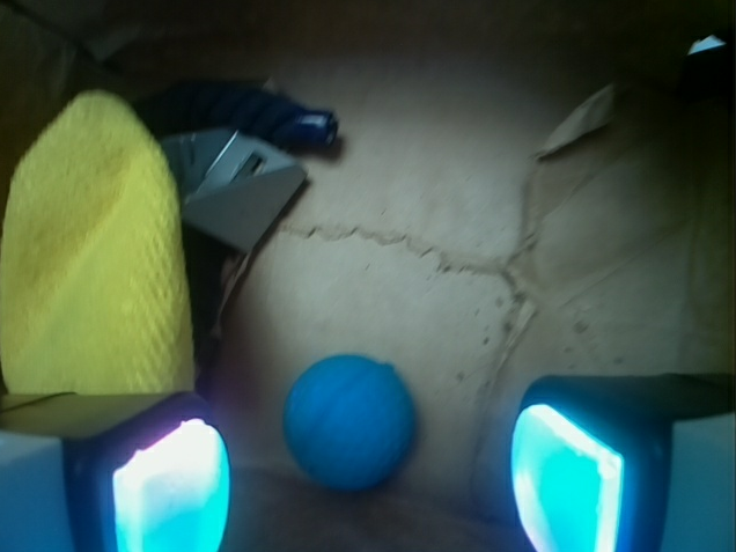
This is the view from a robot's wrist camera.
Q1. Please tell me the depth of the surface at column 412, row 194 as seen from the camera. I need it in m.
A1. 0.143 meters.

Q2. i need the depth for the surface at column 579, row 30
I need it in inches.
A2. 4.8 inches.

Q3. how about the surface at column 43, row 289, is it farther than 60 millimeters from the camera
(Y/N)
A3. Y.

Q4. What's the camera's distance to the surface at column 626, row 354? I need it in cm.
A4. 11.9 centimeters.

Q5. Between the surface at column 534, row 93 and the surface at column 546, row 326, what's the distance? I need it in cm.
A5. 8.2 centimeters.

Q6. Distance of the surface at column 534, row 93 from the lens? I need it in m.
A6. 0.135 meters.

